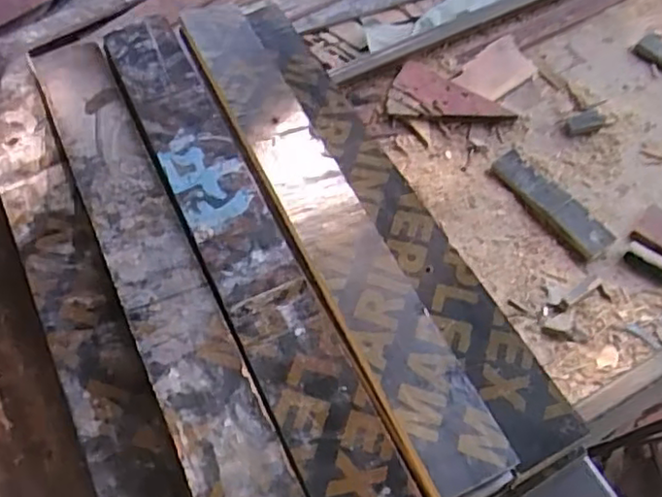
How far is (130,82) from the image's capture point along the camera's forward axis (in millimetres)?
588

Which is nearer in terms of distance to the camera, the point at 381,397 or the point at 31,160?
the point at 381,397

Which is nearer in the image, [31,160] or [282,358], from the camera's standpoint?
[282,358]

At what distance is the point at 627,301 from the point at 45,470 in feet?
1.890

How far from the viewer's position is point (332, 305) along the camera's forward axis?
49.6 centimetres

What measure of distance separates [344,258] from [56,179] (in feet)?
0.832

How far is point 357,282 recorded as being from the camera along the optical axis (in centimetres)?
50.6

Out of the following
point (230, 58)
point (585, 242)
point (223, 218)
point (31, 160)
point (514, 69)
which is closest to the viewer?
point (223, 218)

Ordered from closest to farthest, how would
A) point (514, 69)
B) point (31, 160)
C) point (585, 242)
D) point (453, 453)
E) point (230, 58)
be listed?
1. point (453, 453)
2. point (31, 160)
3. point (230, 58)
4. point (585, 242)
5. point (514, 69)

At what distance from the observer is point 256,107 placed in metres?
0.593

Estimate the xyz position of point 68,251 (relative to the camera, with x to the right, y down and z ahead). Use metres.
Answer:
(-0.208, 0.003, 0.527)

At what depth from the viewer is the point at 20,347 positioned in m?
0.596

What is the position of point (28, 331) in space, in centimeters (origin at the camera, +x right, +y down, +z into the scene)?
(-27.5, 7.5, 60.3)

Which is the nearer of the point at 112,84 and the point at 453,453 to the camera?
the point at 453,453

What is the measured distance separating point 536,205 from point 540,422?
0.341 metres

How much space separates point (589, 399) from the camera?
2.001 ft

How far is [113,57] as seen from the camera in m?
0.606

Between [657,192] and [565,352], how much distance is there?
249 millimetres

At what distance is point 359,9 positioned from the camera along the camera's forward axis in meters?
1.730

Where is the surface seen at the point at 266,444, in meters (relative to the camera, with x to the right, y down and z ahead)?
(-0.042, 0.127, 0.431)

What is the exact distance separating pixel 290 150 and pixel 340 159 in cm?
4.5

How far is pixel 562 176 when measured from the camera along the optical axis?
0.776m

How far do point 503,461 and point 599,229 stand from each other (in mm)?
377
